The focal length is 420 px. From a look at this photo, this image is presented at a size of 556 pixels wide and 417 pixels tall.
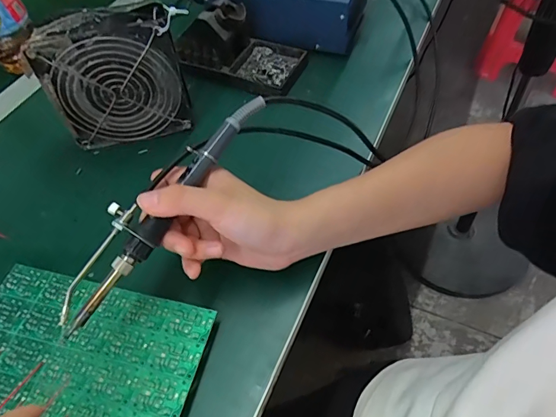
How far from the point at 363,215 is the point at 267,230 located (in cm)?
7.8

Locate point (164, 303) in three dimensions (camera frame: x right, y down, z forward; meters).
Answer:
(-0.086, 0.072, 0.318)

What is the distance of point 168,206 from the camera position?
11.08 inches

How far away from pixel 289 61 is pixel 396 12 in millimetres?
133

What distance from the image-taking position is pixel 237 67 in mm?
493

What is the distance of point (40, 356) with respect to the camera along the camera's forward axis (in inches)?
11.75

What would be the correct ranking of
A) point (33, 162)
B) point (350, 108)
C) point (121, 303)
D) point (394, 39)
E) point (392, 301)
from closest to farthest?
point (121, 303) < point (33, 162) < point (394, 39) < point (350, 108) < point (392, 301)

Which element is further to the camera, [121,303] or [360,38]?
[360,38]

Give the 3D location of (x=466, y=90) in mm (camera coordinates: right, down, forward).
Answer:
(688, -429, 1536)

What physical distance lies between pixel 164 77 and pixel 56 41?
0.297 feet

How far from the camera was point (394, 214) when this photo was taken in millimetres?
336

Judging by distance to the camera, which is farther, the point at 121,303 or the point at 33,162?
the point at 33,162

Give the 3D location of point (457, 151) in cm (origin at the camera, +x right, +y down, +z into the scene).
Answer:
(14.9, -4.7, 35.1)

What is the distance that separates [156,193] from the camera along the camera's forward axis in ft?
0.924

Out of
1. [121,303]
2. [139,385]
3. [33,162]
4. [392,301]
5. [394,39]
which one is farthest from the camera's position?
[392,301]

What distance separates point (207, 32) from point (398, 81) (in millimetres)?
244

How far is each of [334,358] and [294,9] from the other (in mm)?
825

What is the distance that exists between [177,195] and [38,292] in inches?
5.84

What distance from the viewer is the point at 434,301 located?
1.107 metres

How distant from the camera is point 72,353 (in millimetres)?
298

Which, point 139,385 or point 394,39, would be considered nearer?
point 139,385

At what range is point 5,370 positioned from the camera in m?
0.294

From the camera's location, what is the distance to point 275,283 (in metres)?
0.334
